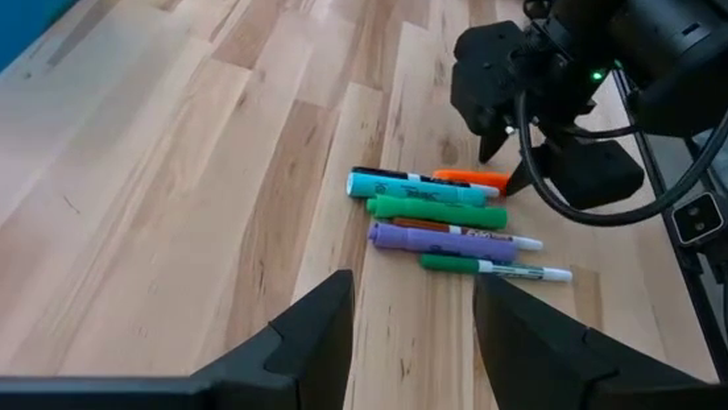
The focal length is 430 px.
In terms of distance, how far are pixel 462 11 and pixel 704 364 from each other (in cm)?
49.5

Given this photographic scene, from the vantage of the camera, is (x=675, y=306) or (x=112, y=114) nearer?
(x=112, y=114)

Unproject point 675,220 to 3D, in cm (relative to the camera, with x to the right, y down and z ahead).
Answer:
(32.3, 1.6, 42.4)

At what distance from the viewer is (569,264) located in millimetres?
370

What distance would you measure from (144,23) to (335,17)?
0.643 feet

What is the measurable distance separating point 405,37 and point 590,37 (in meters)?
0.28

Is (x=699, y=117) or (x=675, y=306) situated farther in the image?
(x=675, y=306)

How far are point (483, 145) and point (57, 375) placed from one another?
0.35 metres

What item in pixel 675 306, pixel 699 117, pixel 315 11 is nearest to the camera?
pixel 699 117

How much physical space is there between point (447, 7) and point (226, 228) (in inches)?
17.67

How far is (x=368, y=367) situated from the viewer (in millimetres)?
272

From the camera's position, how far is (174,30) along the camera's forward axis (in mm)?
407

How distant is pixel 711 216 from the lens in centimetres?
39.2

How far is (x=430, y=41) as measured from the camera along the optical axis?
519 millimetres

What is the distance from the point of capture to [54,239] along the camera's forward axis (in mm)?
268

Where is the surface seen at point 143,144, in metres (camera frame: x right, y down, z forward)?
(-0.164, -0.045, 0.325)

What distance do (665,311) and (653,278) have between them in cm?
3.4

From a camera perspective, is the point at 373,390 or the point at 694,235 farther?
the point at 694,235

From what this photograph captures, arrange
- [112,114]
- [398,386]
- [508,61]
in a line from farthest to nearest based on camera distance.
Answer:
[112,114], [508,61], [398,386]

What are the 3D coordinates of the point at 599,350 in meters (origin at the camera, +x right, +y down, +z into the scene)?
(0.037, 0.023, 0.065)

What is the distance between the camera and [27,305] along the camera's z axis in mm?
243

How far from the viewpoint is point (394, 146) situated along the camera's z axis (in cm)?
39.6

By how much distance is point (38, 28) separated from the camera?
35.5cm
